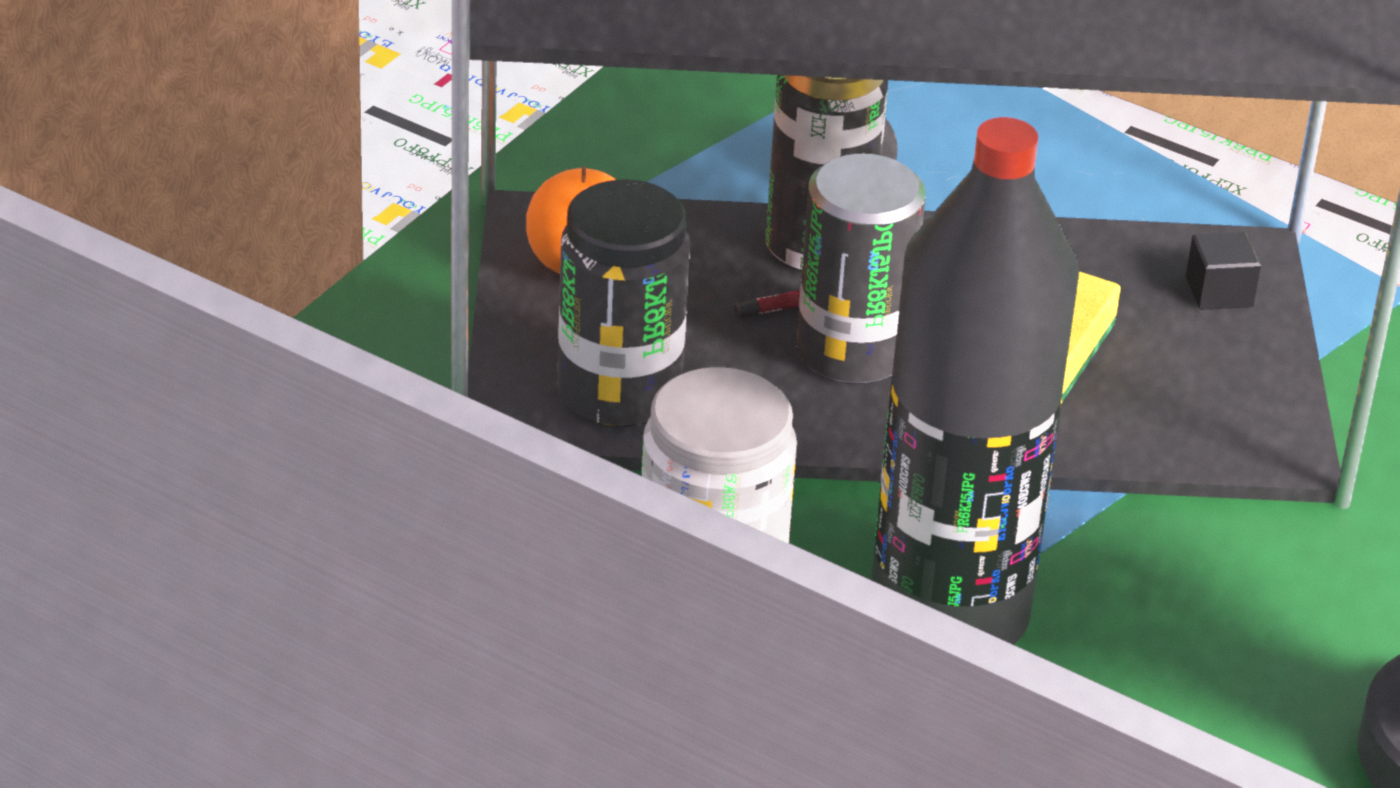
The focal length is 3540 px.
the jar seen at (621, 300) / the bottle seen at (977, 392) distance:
26 cm
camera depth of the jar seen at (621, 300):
194 cm
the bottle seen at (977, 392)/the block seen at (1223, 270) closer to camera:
The bottle
